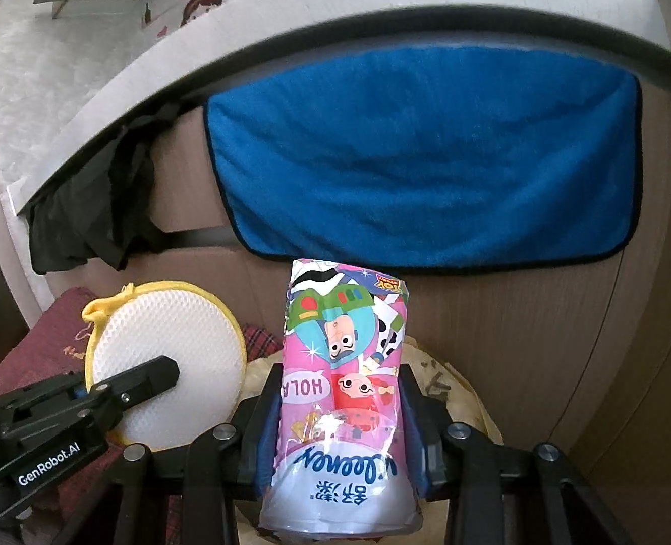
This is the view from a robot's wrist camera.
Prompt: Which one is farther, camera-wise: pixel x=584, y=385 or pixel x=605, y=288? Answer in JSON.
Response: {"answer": "pixel x=584, y=385"}

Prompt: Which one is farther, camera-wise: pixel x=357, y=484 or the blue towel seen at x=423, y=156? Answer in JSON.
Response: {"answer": "blue towel seen at x=423, y=156"}

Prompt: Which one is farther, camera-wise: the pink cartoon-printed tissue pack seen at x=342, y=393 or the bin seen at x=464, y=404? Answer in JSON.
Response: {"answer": "bin"}

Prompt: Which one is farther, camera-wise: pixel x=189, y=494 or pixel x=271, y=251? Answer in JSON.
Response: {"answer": "pixel x=271, y=251"}

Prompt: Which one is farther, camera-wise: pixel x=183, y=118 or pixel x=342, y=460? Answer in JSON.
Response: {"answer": "pixel x=183, y=118"}

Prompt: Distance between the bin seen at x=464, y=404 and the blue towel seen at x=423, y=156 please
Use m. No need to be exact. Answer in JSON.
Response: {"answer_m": 0.18}

